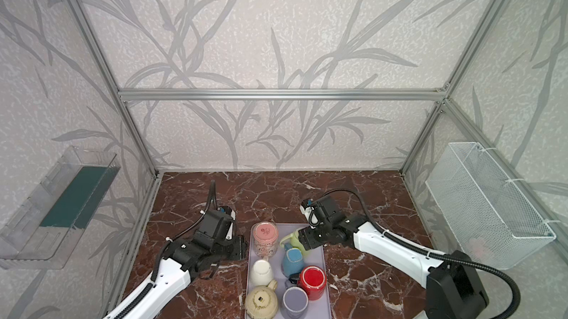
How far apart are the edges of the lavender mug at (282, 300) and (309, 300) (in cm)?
7.8
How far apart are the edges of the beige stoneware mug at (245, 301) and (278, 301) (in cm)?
10.0
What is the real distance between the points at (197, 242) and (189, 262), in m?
0.08
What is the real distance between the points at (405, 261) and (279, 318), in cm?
46.9
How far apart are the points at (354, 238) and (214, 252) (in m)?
0.33
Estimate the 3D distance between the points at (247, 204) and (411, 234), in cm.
66.4
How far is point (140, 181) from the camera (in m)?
1.19
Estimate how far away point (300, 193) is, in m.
1.17
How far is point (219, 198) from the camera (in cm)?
114.0
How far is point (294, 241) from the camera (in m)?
0.90
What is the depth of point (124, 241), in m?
1.04
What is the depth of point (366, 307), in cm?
85.0
